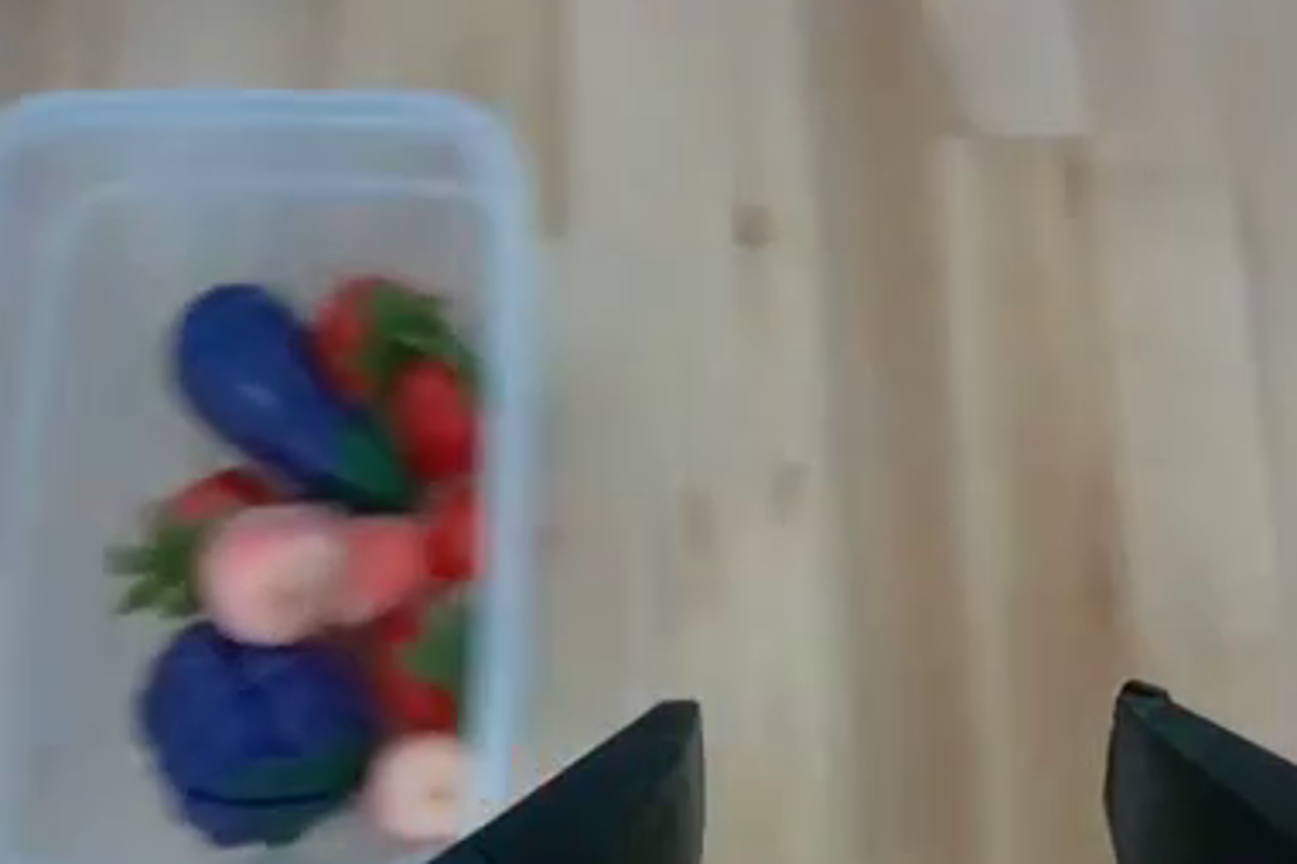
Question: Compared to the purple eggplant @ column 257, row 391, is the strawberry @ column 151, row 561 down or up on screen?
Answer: Down

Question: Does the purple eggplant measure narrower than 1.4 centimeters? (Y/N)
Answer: N

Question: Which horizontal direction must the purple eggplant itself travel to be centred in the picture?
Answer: Right

